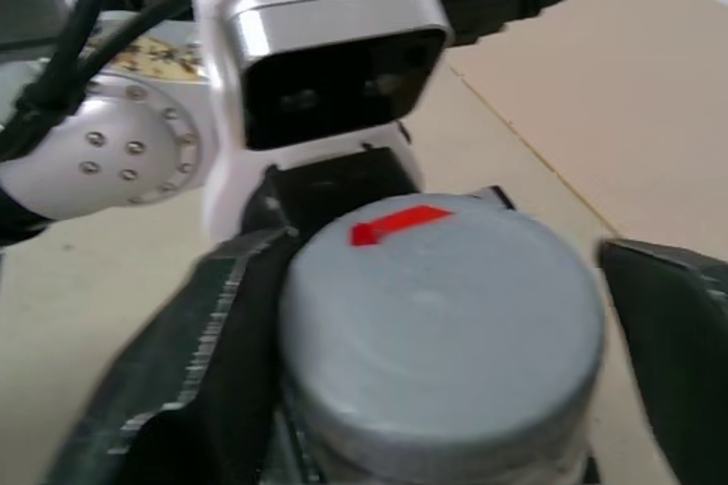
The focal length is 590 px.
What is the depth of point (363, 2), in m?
0.110
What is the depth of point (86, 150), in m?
0.205
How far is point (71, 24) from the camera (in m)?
0.120
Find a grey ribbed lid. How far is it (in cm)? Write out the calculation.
Pixel: (438, 316)
Edge pixels: (283, 362), (602, 362)
Size in pixels = 602 − 283 = 319 px
True size ≈ 4.5 cm
Depth = focal length × true size ÷ size in pixels = 590 × 4.5 ÷ 319 = 8.3 cm
